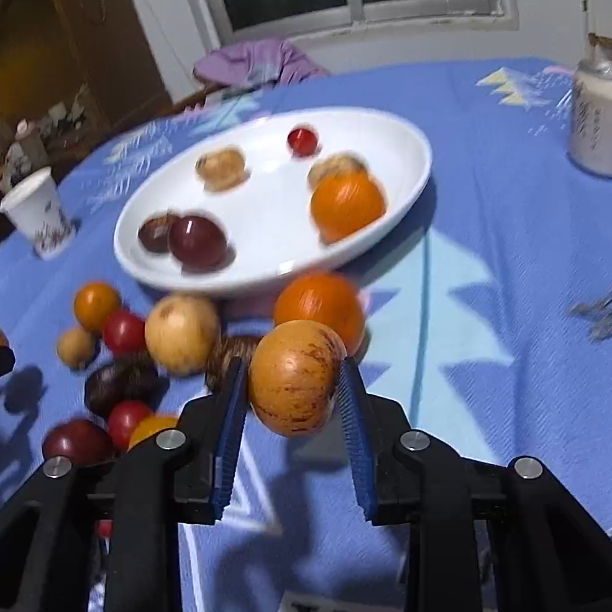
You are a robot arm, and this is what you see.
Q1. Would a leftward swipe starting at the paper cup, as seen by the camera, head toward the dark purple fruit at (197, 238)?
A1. no

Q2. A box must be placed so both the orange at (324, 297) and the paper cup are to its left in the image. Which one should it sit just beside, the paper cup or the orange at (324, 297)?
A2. the orange

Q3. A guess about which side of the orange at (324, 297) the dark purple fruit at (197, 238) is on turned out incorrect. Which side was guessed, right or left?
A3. right

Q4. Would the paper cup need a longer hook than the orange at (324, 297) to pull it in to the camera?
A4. yes

